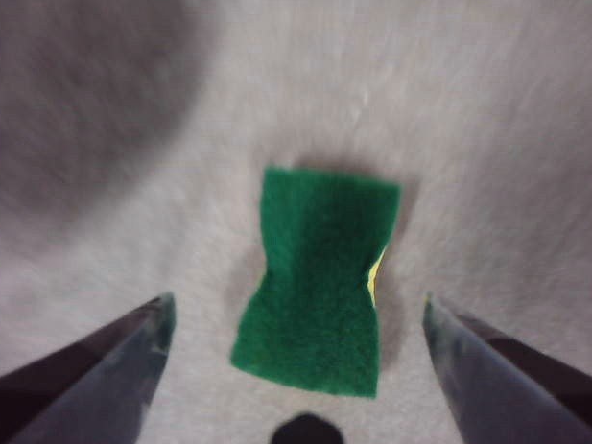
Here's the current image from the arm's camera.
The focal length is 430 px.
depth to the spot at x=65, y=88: 269 mm
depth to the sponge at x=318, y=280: 198 mm
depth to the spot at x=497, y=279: 221 mm
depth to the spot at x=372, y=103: 246 mm
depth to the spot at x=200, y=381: 231 mm
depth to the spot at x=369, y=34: 255 mm
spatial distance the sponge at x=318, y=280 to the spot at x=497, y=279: 95 mm
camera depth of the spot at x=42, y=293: 248 mm
